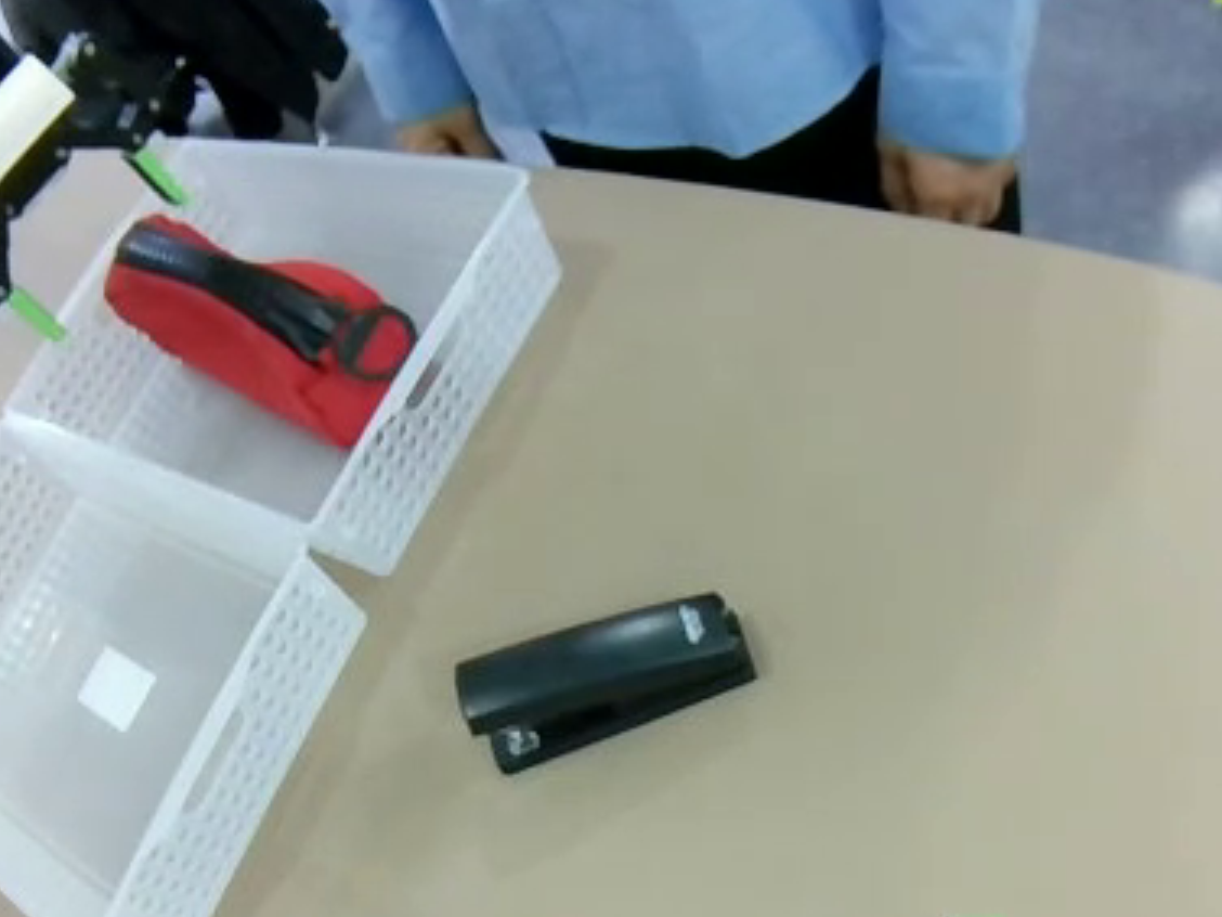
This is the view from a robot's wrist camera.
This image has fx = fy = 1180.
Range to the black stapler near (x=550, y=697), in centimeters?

Around 46.4 centimeters.

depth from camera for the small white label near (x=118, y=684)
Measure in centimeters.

Approximately 61.9 centimeters.

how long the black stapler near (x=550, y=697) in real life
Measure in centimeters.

I'd guess 11.3 centimeters.

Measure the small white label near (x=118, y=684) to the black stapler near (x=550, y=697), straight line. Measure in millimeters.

It's about 293 millimeters.

